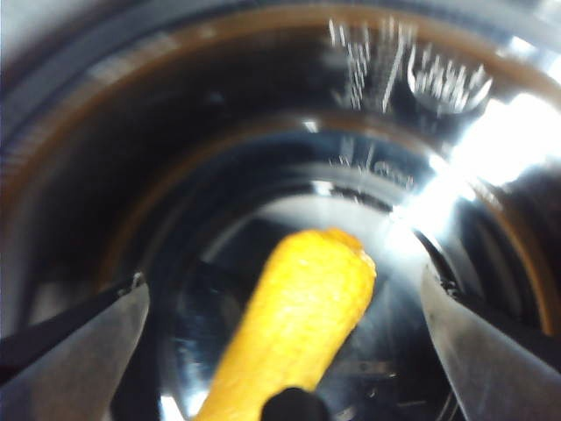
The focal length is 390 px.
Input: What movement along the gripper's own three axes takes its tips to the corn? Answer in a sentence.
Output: Head 0.4 centimeters to the right, 1.3 centimeters down and 0.1 centimeters forward.
